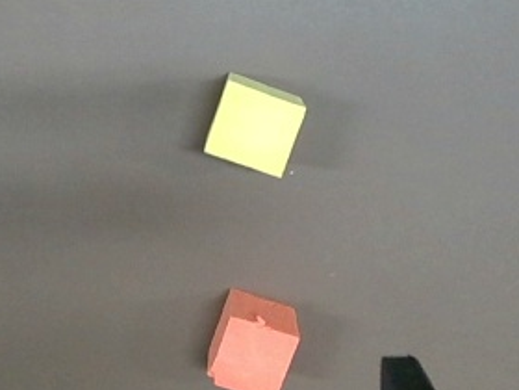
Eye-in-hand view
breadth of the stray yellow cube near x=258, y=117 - 2.4 inches
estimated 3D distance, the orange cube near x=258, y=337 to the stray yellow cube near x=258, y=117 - 7.0 inches
